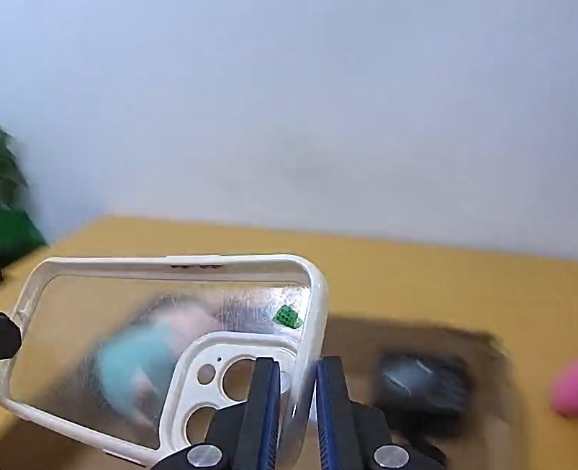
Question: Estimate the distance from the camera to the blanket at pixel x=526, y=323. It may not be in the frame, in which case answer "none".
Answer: none

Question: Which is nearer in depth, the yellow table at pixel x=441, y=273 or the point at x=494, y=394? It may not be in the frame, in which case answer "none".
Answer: The point at x=494, y=394.

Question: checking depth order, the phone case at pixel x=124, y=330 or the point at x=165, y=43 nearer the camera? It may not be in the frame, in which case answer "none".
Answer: The phone case at pixel x=124, y=330.

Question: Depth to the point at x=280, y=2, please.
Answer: 842 millimetres.

